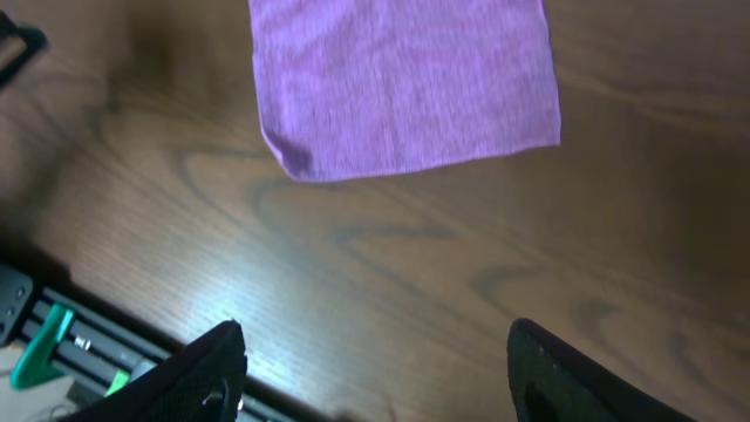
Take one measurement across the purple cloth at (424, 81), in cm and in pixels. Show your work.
Actual size ≈ 29.6 cm
Opposite edges: (256, 92), (553, 74)
Size in pixels = √((553 − 256)² + (92 − 74)²) = 298 px
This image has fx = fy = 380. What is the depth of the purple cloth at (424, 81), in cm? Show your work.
Distance = focal length × actual size ÷ size in pixels = 380 × 29.6 ÷ 298 = 37.7 cm
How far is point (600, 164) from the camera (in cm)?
35.3
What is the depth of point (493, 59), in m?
0.375
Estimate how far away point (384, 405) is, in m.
0.339
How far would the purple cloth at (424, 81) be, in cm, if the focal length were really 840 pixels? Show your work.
Distance = focal length × actual size ÷ size in pixels = 840 × 29.6 ÷ 298 = 83.4 cm
